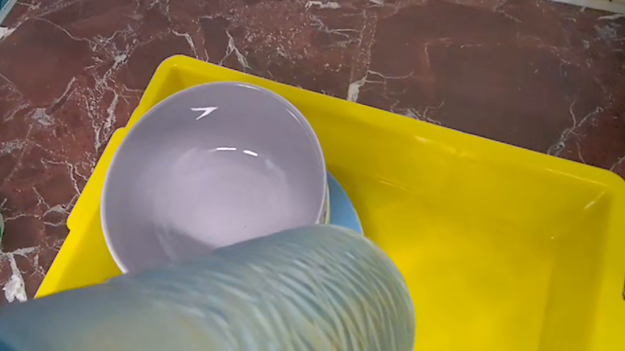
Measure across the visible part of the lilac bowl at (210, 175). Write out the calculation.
Real size: about 15.4 cm
Edges: (102, 197), (317, 138)
Size in the image = sqrt((317 - 102)^2 + (197 - 138)^2) = 223 px
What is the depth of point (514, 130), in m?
0.457
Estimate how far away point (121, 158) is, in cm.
36.0
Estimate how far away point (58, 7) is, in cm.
64.8
